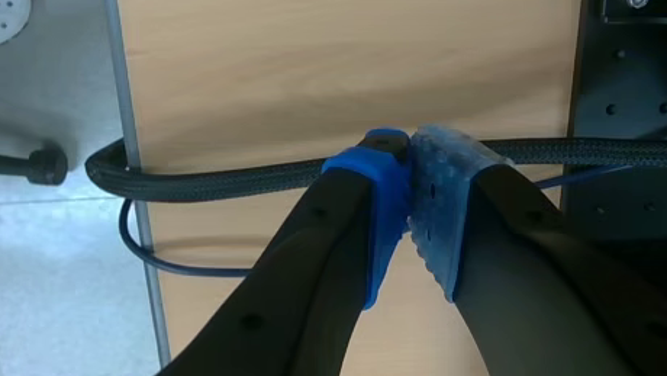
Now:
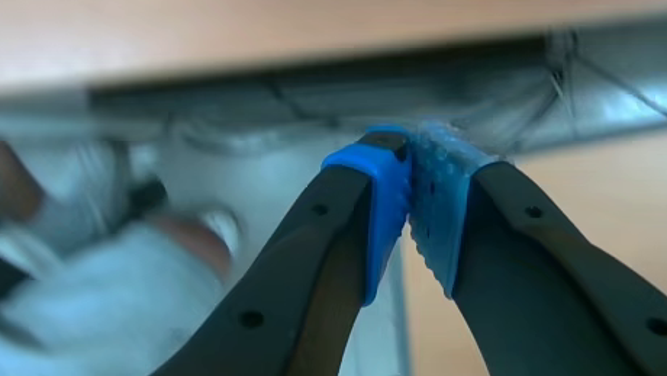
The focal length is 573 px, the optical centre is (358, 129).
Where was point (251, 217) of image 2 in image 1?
out of view
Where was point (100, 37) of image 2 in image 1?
out of view
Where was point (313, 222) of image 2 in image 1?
on the gripper
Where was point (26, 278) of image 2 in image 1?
out of view
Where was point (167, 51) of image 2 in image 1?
out of view
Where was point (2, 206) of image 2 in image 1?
out of view
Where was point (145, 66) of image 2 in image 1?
out of view
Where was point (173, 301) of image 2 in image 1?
out of view
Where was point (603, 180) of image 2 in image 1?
out of view
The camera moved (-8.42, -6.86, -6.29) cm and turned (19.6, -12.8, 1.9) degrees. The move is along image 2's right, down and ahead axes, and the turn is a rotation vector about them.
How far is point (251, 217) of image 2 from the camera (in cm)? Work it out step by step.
Same point in image 1: out of view, so can't triangulate
Depth by eye ≈ 110.9 cm
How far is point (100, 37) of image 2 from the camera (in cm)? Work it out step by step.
Same point in image 1: out of view, so can't triangulate
Depth by eye ≈ 41.6 cm
